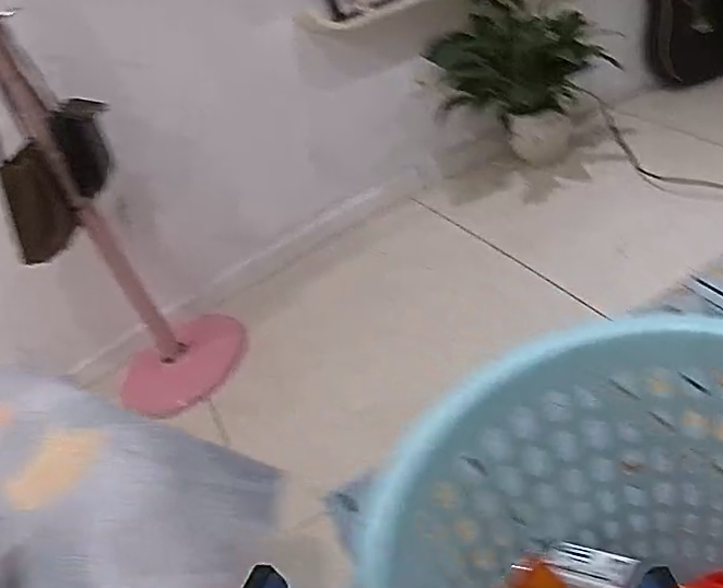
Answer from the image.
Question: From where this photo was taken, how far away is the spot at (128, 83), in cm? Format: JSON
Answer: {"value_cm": 159}

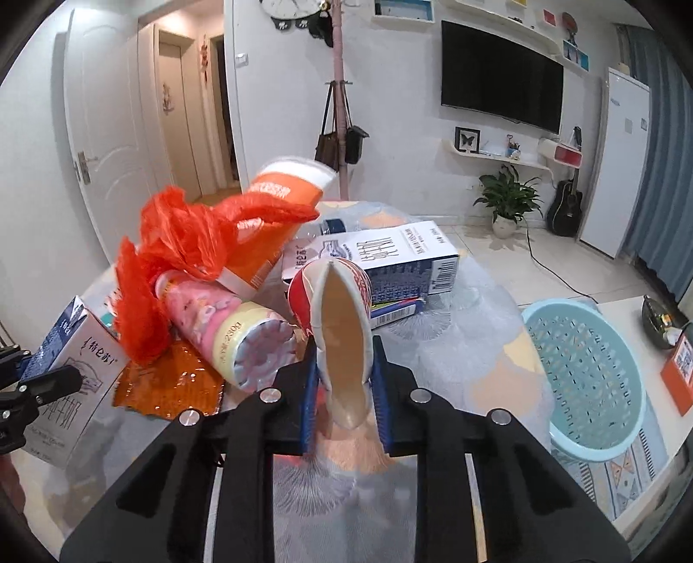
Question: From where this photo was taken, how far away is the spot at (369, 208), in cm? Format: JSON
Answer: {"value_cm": 36}

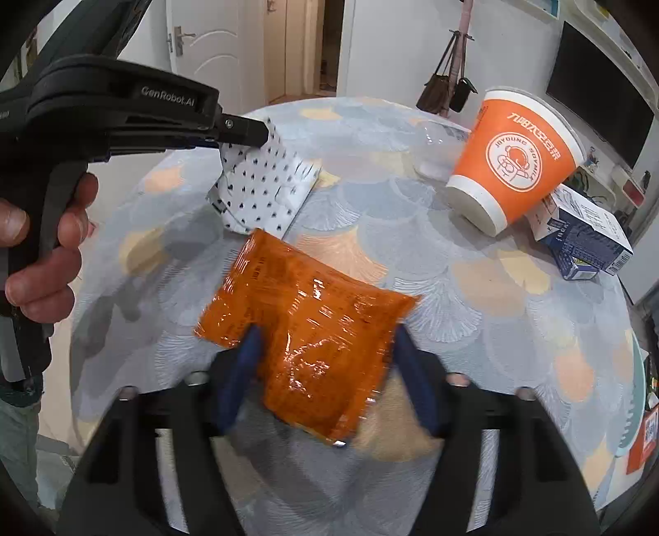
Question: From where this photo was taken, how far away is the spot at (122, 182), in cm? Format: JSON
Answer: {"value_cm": 89}

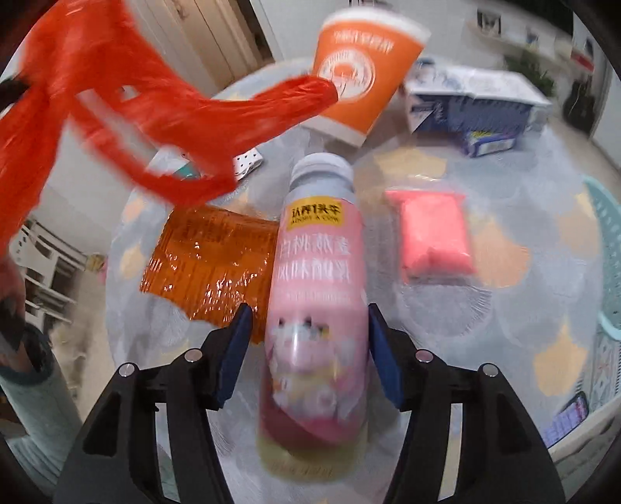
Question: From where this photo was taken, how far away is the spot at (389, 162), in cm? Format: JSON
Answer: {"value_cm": 17}

